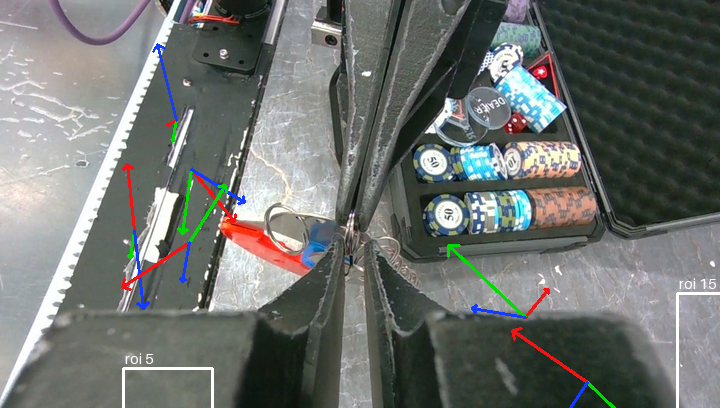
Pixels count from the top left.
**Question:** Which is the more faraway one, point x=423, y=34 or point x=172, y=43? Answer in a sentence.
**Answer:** Comparing point x=423, y=34 with point x=172, y=43, the object at greater depth is point x=172, y=43.

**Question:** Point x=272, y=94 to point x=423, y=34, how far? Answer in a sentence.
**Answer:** A straight line from point x=272, y=94 to point x=423, y=34 would be 33.5 cm long.

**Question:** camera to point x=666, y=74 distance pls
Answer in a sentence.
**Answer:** Point x=666, y=74 appears at a camera distance of 38.7 cm.

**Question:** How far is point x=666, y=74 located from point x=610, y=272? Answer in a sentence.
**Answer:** Point x=666, y=74 and point x=610, y=272 are 21.9 cm apart.

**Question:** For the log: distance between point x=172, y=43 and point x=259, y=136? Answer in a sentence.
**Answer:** The Euclidean distance from point x=172, y=43 to point x=259, y=136 measures 15.3 cm.

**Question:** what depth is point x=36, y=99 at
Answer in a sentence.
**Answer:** The distance from the camera to point x=36, y=99 is 37.0 cm.

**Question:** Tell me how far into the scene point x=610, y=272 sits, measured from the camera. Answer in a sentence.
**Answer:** Relative to the camera, point x=610, y=272 sits at a depth of 40.4 cm.

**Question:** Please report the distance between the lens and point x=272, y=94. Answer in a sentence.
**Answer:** The depth of point x=272, y=94 is 41.8 cm.

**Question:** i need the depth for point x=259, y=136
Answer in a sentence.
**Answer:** Measured from the camera, point x=259, y=136 is 39.7 cm away.

